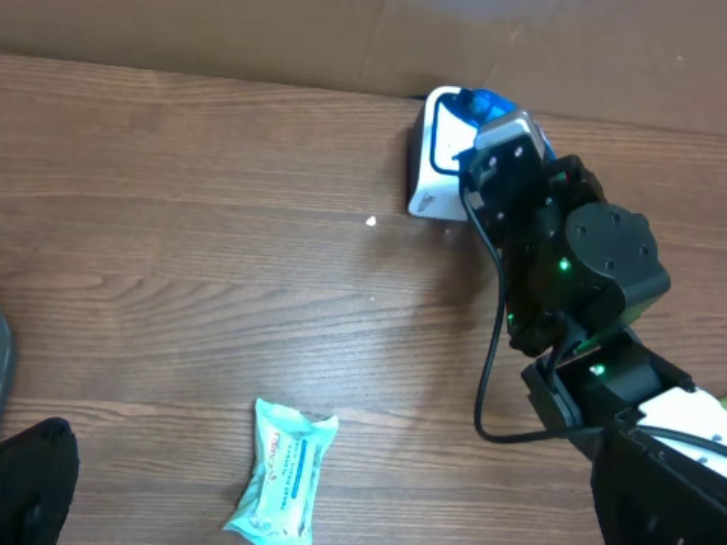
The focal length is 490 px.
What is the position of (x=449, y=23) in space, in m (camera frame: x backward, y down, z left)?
(-0.512, -0.257, -0.087)

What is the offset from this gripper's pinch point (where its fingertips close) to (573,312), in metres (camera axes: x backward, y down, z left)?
(-0.248, -0.007, -0.149)

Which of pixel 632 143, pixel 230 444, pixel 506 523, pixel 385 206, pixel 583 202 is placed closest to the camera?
pixel 583 202

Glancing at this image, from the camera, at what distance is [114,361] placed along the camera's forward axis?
455 mm

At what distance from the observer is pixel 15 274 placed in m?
0.457

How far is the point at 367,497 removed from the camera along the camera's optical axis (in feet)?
1.543

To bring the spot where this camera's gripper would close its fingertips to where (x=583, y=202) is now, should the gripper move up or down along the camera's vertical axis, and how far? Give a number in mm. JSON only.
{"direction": "up", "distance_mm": 89}

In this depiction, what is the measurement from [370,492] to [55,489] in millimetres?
429

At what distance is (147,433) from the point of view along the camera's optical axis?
0.443m

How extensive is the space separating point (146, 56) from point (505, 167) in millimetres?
422

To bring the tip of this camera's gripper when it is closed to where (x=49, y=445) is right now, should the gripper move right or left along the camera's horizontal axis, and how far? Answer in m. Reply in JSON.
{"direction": "left", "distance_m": 0.047}

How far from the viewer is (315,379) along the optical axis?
49.2 centimetres

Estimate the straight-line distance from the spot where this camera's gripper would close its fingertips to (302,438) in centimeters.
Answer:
37.7

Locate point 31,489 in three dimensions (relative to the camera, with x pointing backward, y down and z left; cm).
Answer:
(-7.7, 3.6, 5.5)

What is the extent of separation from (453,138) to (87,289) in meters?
0.402

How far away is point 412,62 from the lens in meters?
0.564

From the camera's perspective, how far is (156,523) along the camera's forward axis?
16.71 inches

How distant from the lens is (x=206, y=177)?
0.529m

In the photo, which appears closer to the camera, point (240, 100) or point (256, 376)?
point (256, 376)

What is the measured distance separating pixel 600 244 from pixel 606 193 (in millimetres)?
372

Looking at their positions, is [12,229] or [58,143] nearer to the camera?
[12,229]

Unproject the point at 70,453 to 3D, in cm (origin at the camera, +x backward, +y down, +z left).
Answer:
(-9.1, 3.5, 5.7)

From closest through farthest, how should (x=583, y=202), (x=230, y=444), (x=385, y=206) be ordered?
(x=583, y=202) < (x=230, y=444) < (x=385, y=206)

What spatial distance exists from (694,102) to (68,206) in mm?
747

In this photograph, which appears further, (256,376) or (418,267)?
(418,267)

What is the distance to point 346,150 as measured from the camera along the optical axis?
1.891 ft

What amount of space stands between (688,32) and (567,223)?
0.365 metres
